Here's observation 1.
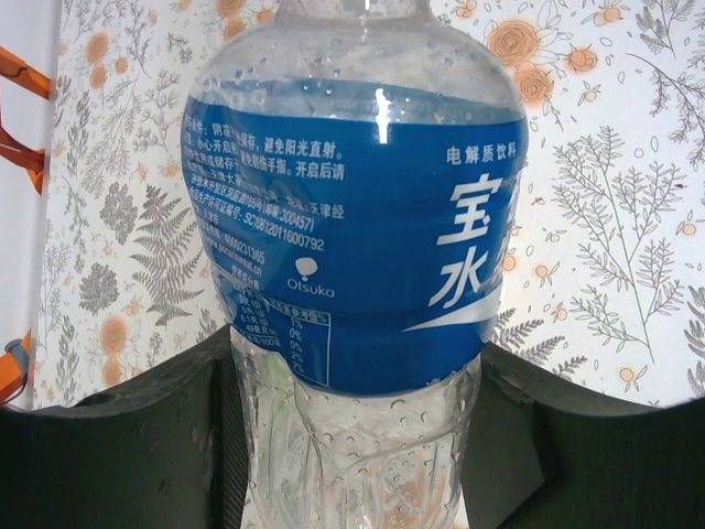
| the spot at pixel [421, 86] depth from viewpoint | 0.060 meters |
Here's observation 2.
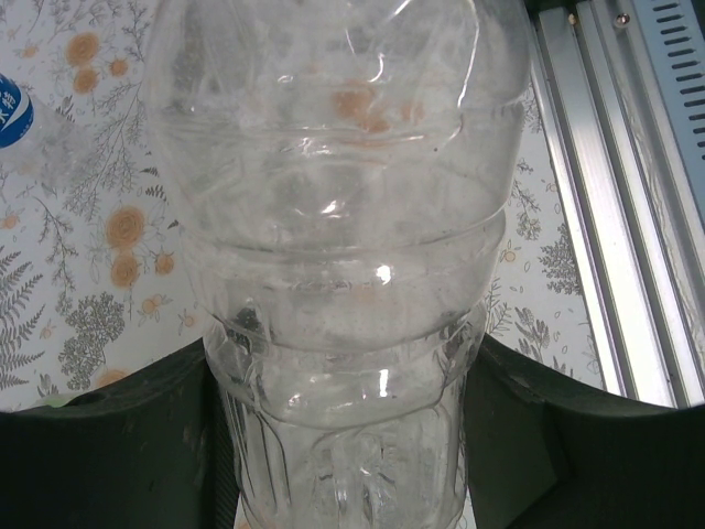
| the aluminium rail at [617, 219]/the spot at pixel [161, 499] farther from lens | the aluminium rail at [617, 219] |
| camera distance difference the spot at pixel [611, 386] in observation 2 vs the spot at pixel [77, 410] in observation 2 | 0.228 meters |
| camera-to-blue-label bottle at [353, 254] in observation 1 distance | 0.062 meters |
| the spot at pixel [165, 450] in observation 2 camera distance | 0.076 meters |
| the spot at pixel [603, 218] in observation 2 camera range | 0.319 meters |
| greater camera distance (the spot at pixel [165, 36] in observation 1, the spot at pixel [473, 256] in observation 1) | the spot at pixel [165, 36] in observation 1 |
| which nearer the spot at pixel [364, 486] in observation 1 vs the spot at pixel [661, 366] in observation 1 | the spot at pixel [364, 486] in observation 1 |
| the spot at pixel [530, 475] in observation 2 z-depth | 0.072 meters |
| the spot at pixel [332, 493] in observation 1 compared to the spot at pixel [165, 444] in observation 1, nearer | the spot at pixel [165, 444] in observation 1 |
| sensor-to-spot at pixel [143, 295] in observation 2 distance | 0.375 meters |
